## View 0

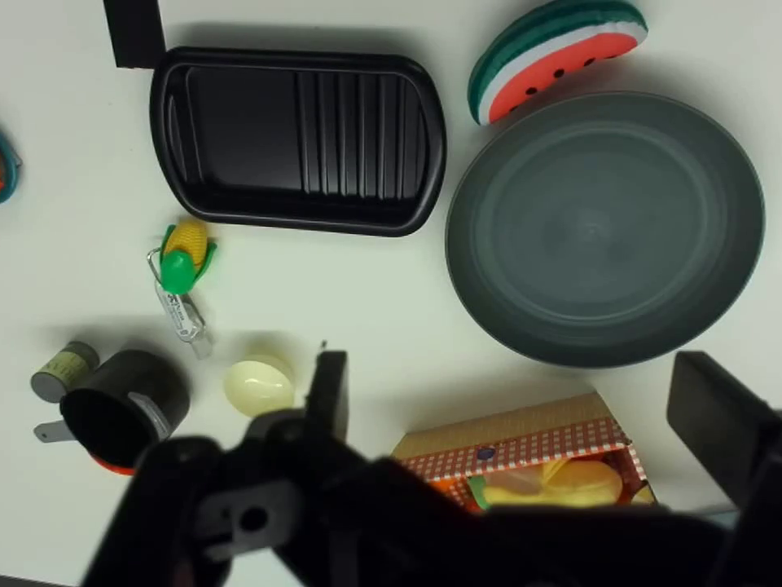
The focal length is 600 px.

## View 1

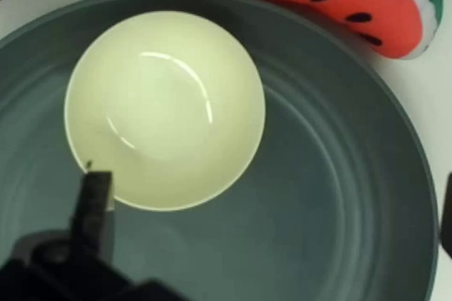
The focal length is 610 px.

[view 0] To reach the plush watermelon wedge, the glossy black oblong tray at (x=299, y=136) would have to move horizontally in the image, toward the right.
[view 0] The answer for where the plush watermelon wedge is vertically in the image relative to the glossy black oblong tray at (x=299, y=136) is up.
